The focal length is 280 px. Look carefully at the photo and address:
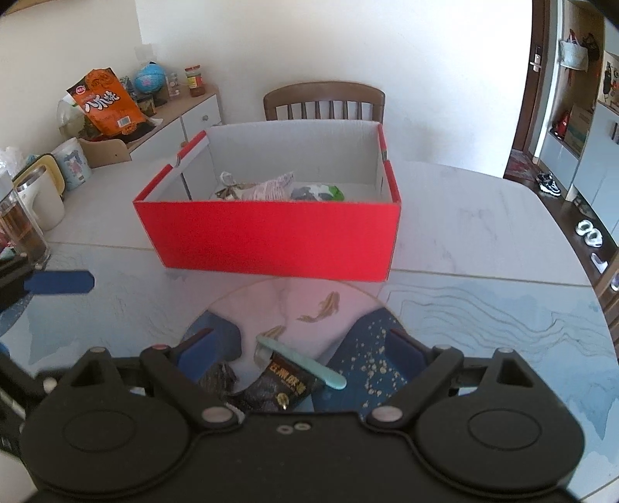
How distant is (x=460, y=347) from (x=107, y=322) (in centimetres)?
40.1

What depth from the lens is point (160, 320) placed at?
0.293 meters

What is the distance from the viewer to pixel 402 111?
3.173 feet

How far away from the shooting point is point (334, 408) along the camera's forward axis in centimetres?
22.2

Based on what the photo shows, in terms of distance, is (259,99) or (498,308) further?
(259,99)

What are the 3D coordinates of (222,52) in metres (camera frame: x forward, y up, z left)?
(0.896, 0.851, 0.324)

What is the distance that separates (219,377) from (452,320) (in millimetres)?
233

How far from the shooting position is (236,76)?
0.971 m

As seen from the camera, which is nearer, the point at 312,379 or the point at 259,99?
the point at 312,379

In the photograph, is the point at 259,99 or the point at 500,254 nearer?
the point at 500,254

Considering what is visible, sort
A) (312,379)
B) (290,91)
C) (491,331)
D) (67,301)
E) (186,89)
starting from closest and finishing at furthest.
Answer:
(312,379), (491,331), (67,301), (290,91), (186,89)

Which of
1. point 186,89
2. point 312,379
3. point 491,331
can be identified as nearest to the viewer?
point 312,379

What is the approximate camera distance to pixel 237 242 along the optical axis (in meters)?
0.292

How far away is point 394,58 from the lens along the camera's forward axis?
81.7 cm

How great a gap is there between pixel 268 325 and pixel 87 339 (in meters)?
0.235

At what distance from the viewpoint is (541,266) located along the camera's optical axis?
304 millimetres

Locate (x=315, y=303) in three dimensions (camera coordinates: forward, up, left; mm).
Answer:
(299, -41, -14)

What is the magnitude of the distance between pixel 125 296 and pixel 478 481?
1.272ft

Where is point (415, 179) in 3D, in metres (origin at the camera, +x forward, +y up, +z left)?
(0.453, 0.145, -0.193)

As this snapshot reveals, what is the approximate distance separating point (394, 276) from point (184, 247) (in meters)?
0.241

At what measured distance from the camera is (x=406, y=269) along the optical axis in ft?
1.053

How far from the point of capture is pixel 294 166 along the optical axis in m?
0.437

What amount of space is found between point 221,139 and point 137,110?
0.429 metres
